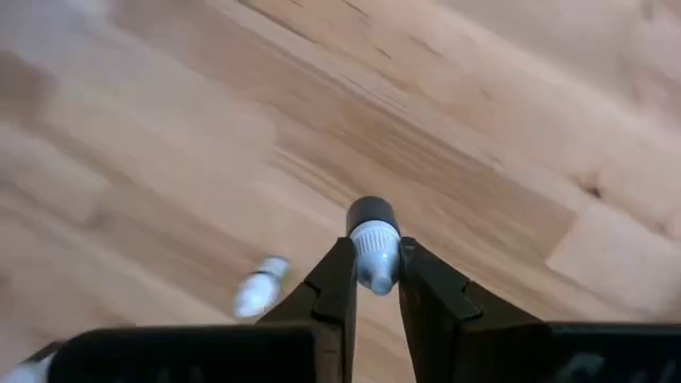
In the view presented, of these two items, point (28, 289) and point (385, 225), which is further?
point (28, 289)

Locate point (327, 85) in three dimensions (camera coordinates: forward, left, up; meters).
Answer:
(0.191, 0.010, 0.059)

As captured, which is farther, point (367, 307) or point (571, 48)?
point (367, 307)

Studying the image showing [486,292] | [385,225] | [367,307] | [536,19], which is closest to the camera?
[486,292]

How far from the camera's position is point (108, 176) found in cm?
21.7

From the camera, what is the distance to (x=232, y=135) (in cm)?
20.3

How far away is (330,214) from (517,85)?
12.3 centimetres

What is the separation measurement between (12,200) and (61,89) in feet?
0.282

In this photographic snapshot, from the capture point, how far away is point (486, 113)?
184 mm

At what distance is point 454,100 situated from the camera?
0.607 feet

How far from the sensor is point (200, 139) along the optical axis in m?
0.205

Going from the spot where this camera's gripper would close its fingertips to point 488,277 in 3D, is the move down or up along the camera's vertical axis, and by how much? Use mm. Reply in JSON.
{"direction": "down", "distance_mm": 31}

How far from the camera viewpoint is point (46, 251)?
0.767 feet

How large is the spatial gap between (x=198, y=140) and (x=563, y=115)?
204 millimetres

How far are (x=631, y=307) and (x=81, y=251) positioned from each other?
34.6 centimetres

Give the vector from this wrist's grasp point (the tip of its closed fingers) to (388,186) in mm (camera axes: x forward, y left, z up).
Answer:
(90, -15, 22)

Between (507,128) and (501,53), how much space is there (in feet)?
0.126

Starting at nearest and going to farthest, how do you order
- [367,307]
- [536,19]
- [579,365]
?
[579,365]
[536,19]
[367,307]

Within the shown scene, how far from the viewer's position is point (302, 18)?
0.185 m

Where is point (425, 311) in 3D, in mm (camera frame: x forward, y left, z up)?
(74, -17, -25)

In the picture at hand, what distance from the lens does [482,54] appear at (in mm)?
179

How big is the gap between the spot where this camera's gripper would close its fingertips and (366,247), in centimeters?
0.9

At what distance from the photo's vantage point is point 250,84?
0.641 ft

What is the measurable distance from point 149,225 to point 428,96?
0.618 feet

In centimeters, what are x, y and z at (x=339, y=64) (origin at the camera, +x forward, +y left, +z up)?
(18.7, 0.3, 7.0)

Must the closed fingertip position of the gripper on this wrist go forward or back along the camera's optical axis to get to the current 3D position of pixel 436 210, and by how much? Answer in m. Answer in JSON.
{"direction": "forward", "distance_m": 0.089}
